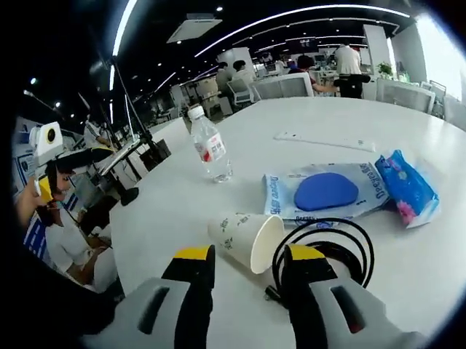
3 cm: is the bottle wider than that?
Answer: yes
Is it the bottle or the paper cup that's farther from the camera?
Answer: I'd go with the bottle.
